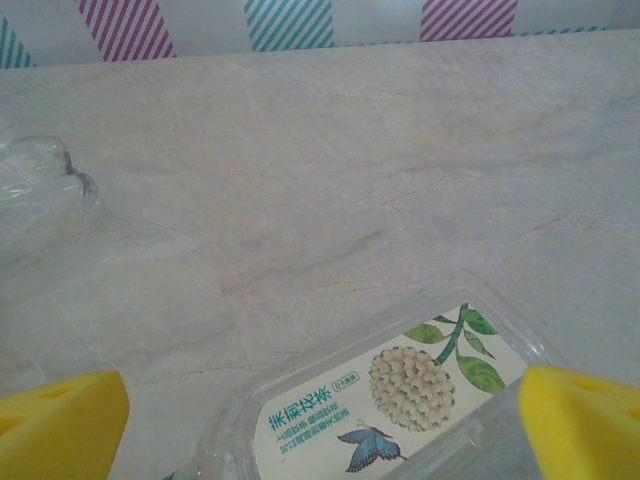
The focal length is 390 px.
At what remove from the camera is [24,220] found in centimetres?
22.8

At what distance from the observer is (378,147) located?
10.80 inches

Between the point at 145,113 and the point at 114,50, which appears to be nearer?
the point at 145,113

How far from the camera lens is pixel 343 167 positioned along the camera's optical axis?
0.867 ft

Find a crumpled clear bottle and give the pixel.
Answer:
(40, 191)

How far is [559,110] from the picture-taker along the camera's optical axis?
281 mm

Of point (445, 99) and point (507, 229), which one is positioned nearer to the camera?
point (507, 229)

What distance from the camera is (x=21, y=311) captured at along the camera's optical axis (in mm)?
213

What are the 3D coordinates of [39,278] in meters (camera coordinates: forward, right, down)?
(0.227, -0.161, 0.022)

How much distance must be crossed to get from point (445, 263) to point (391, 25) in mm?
294

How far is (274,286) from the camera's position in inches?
8.13

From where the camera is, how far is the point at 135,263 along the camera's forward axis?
0.23 meters

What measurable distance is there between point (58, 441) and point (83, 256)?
0.627 ft

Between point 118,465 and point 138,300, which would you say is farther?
point 138,300

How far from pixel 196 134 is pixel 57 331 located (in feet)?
0.57

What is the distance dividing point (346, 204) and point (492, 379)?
0.15 metres

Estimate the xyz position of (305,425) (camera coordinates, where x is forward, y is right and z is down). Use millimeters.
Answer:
(104, -3, 49)

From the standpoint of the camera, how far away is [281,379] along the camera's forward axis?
173mm
